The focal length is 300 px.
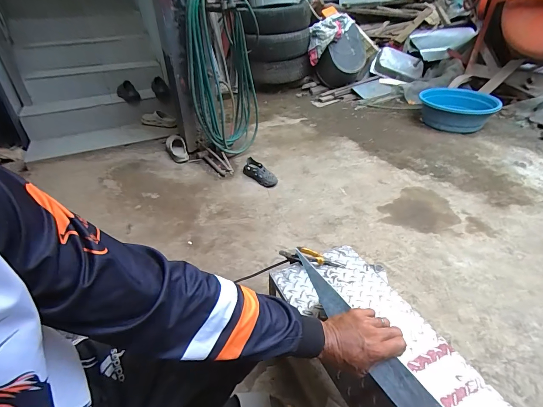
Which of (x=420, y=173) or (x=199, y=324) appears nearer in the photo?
(x=199, y=324)

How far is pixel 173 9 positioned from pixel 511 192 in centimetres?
226.2

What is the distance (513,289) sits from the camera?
1.273 metres

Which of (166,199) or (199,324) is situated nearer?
(199,324)

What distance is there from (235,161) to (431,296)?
4.903ft

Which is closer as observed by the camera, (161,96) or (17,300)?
(17,300)

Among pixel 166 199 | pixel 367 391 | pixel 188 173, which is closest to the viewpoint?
pixel 367 391

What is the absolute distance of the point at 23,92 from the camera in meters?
2.122

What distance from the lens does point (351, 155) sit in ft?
7.629

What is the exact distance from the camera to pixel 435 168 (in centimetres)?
212.6

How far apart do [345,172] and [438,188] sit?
592 mm

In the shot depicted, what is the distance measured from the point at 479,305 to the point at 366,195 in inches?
32.35

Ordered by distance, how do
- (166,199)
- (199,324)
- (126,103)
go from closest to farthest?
(199,324) → (166,199) → (126,103)

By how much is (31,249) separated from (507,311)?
59.93 inches

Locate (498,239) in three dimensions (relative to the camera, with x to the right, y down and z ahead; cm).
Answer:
(116.1, 18.4, 153.6)

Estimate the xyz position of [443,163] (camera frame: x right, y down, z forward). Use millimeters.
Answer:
(1256, -295, 2193)

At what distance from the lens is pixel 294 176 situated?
2036mm

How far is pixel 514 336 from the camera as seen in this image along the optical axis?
43.33 inches

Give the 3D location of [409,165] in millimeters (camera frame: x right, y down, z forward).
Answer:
(984, -271, 2134)

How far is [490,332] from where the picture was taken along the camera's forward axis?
3.660ft

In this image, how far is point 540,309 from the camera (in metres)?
1.189

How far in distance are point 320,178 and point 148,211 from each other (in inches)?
42.71

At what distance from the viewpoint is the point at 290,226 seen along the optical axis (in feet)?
5.263
